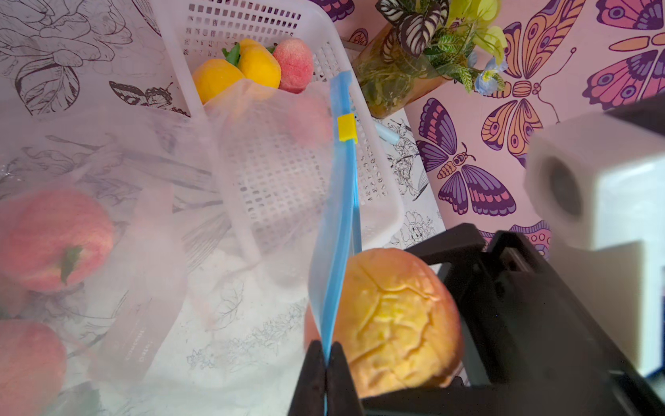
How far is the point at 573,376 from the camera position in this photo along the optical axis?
97 millimetres

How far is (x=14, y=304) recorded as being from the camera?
0.218 metres

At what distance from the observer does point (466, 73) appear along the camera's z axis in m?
0.450

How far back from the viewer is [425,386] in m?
0.101

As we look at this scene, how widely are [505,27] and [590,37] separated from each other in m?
0.144

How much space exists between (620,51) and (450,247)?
1.919ft

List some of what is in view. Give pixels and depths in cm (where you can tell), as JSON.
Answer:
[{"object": "blue zipper", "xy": [340, 204]}, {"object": "pink peach", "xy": [293, 64], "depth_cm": 39.3}, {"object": "yellow slider", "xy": [346, 127]}]

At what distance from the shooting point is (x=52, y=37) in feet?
0.901

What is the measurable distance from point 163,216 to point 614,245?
355 mm

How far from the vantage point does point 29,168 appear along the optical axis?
241 millimetres

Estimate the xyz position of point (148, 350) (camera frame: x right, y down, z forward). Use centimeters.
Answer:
(-18.7, 13.5, 26.7)

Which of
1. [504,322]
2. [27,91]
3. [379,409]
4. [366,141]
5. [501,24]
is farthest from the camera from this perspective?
[501,24]

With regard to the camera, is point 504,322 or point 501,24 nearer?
point 504,322

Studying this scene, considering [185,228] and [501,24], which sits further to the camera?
[501,24]

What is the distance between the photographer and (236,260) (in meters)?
0.343

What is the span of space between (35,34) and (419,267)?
0.422 m

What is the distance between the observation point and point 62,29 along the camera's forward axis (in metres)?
0.281

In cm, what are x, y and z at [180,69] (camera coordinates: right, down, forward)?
(-14.4, -12.3, 24.8)
